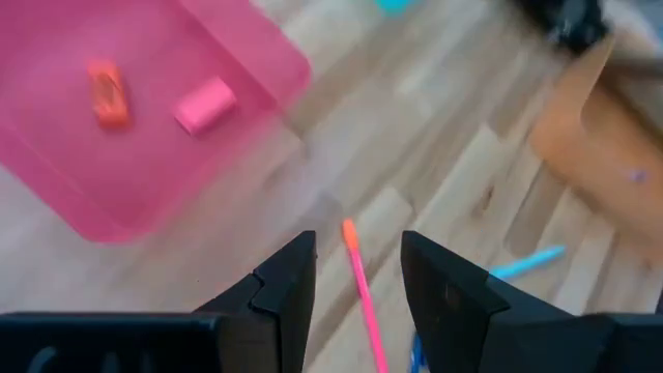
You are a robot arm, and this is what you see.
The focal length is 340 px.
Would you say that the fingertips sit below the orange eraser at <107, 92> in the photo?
yes
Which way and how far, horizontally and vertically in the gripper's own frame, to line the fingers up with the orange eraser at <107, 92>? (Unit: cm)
18.7cm left, 3.8cm up
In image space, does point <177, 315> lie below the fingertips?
yes
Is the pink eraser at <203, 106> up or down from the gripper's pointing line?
up
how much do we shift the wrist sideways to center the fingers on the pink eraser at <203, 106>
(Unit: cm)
12.0cm left
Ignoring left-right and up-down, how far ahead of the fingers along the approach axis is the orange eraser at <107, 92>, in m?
0.172m
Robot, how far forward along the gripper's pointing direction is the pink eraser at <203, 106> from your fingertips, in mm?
190mm
